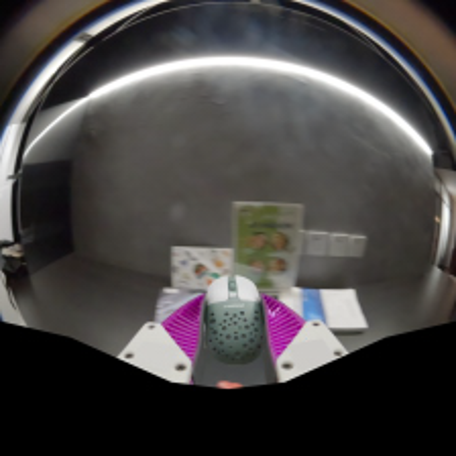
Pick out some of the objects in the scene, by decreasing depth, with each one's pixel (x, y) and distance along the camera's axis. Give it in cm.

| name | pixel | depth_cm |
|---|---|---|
| white illustrated card | [192, 267] | 61.3 |
| white wall socket | [314, 243] | 60.8 |
| white wall socket | [338, 243] | 59.8 |
| white wall socket | [357, 243] | 58.9 |
| green picture book | [265, 237] | 54.8 |
| blue and white book | [340, 310] | 43.8 |

